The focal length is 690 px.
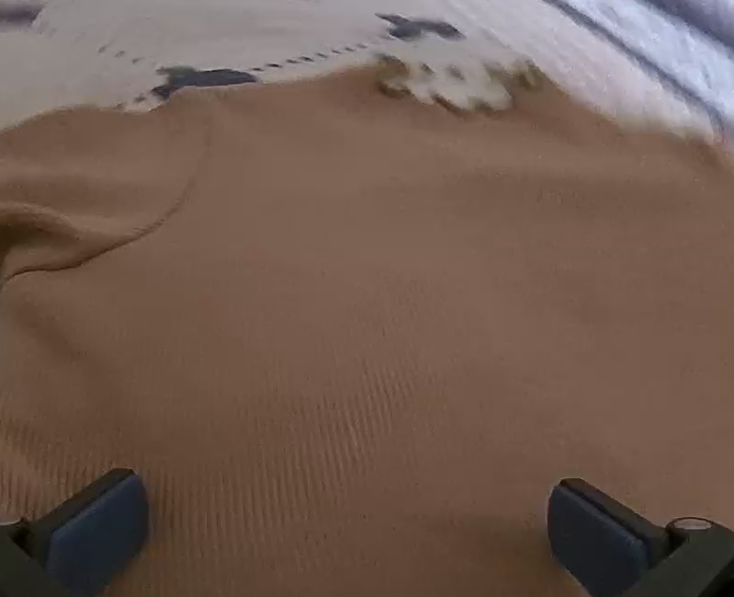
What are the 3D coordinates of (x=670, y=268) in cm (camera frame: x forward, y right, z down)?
(25.1, 11.8, -1.2)

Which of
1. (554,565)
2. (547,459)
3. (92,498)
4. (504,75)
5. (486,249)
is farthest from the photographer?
(504,75)

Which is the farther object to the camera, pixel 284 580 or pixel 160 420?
pixel 160 420

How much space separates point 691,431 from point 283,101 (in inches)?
8.49

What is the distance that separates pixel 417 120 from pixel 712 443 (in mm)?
198

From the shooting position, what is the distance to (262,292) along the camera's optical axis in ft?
0.658

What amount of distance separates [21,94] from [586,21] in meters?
0.508

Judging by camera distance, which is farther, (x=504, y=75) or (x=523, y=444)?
(x=504, y=75)

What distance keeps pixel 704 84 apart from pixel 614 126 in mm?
235

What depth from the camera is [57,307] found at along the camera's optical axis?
0.566ft

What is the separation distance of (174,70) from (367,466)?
0.280 meters

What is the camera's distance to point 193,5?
47.0 centimetres

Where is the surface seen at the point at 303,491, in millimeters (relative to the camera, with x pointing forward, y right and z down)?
(149, -14, 43)

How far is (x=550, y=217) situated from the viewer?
0.265 m

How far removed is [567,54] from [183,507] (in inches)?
18.04

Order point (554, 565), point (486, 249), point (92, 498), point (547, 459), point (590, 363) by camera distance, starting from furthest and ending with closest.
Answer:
point (486, 249), point (590, 363), point (547, 459), point (554, 565), point (92, 498)

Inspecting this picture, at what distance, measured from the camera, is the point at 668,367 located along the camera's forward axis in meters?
0.207

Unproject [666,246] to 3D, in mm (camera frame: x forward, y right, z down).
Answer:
(262, 122, -22)

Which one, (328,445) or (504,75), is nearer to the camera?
(328,445)

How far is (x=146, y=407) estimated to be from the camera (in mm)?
157

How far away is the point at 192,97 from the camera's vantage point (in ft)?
0.935

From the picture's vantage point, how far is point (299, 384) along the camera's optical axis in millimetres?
175

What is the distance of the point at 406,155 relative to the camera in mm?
285
